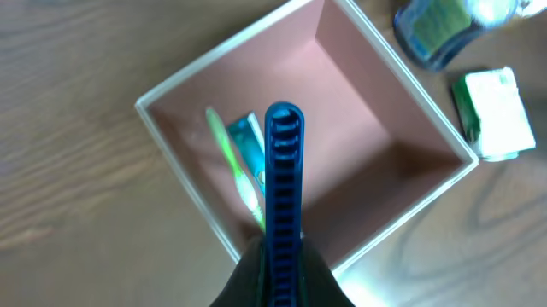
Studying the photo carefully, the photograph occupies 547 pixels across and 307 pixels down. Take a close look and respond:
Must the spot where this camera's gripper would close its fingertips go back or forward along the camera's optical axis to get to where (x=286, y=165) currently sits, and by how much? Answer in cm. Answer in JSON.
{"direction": "back", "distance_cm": 2.6}

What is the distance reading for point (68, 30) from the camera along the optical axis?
31.4 centimetres

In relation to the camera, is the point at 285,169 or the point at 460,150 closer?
the point at 285,169

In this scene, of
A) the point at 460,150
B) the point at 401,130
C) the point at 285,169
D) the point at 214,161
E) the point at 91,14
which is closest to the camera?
the point at 285,169

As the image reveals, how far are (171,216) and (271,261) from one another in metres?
0.242

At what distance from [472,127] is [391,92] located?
4.55 inches

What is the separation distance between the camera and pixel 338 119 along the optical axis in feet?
0.995

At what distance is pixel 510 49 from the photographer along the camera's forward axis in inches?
12.76

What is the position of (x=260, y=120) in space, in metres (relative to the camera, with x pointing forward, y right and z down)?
(0.298, -0.016, -0.036)

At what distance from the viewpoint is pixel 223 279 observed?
282 mm

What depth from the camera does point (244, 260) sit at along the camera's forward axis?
0.078m

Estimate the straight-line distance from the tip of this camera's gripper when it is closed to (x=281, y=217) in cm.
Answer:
2.7

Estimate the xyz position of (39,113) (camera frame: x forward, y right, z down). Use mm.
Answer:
(300, -257, -44)

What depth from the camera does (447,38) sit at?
0.851 feet

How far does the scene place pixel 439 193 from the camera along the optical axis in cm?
20.5

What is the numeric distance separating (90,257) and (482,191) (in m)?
0.422

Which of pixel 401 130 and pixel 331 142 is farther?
pixel 331 142

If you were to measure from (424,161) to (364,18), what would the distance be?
14.3 cm

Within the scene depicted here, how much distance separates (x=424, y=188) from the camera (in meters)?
0.224

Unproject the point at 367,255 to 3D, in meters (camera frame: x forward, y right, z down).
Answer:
(0.289, 0.097, 0.106)

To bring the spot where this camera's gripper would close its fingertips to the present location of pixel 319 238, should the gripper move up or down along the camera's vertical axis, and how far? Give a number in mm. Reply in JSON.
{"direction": "down", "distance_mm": 53}

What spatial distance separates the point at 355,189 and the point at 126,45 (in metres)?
0.302

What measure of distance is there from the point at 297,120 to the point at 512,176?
352 millimetres

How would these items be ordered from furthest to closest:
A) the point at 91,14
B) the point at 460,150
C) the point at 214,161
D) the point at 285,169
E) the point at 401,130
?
the point at 91,14 > the point at 214,161 > the point at 401,130 > the point at 460,150 > the point at 285,169

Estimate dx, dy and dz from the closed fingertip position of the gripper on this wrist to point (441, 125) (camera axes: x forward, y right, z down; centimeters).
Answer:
(11.9, 13.0, -5.6)

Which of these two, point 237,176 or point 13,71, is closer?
point 237,176

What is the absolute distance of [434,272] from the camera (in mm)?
288
